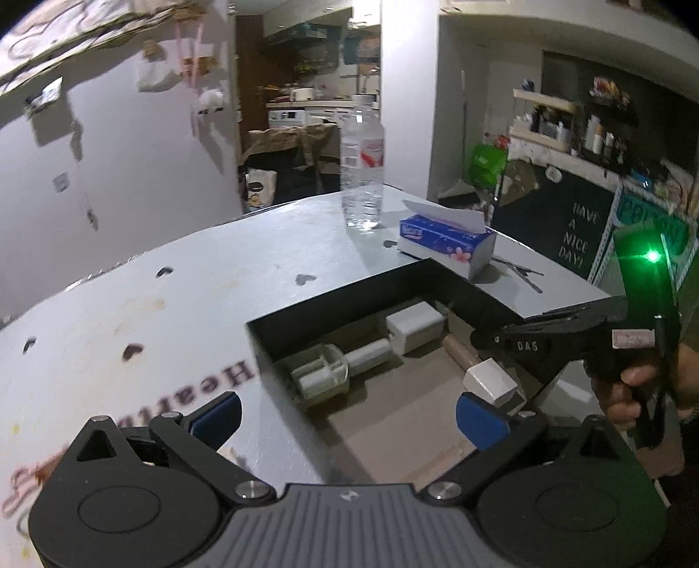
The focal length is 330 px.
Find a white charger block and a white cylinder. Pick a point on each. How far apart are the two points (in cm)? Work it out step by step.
White charger block: at (415, 326), depth ~ 29.2 cm
White cylinder: at (369, 354), depth ~ 27.8 cm
Difference in the image plane ~ 4.9 cm
Depth difference = 29.2 - 27.8 = 1.4 cm
Straight-line distance = sqrt(difference in the image plane**2 + depth difference**2) = sqrt(4.9**2 + 1.4**2) = 5.1 cm
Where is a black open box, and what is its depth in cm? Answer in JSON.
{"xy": [350, 301], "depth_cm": 28.6}
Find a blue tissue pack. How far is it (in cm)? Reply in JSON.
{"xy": [446, 242], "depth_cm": 39.3}
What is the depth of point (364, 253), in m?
0.46
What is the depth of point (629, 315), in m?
0.14
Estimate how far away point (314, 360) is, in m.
0.27
